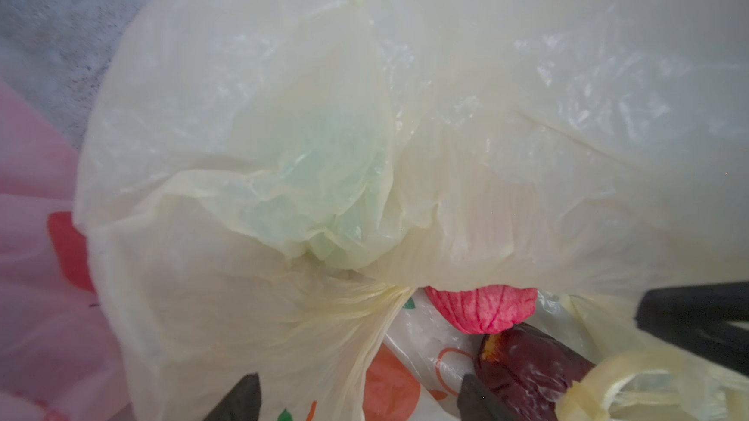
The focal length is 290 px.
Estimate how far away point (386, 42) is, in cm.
8.0
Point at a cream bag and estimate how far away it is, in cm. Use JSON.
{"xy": [266, 92], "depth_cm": 8.0}
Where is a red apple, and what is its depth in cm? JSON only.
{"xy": [486, 312], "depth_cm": 15.4}
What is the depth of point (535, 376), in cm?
16.7
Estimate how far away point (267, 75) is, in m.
0.08
